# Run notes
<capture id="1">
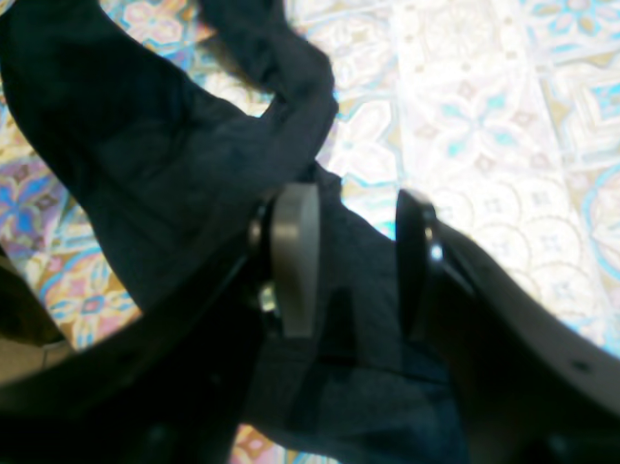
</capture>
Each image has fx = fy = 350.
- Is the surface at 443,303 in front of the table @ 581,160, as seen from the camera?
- yes
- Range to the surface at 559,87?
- 217mm
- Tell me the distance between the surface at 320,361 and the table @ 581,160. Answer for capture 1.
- 195mm
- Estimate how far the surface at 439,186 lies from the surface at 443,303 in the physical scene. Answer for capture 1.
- 151mm
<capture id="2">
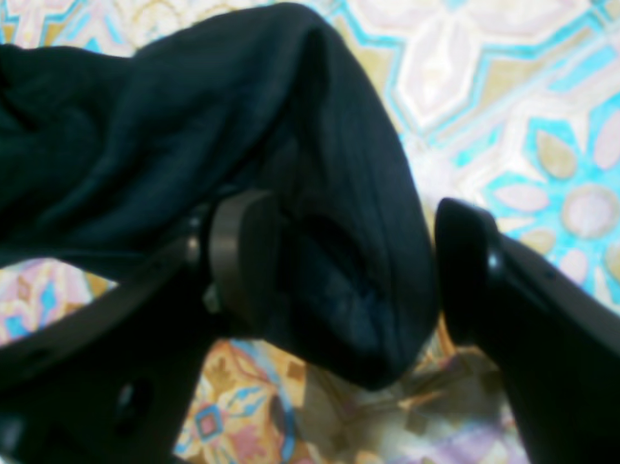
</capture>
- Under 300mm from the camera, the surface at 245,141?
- yes
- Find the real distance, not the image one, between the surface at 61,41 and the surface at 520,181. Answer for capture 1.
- 387mm
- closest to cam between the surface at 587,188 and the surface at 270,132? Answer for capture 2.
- the surface at 587,188
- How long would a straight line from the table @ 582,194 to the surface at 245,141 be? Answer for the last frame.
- 120mm
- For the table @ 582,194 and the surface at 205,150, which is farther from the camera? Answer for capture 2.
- the surface at 205,150
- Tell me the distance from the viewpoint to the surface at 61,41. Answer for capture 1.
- 329mm
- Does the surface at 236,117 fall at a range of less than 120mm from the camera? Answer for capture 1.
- no
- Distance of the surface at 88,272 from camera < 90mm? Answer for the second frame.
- no
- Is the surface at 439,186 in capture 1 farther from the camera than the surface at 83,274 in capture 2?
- yes
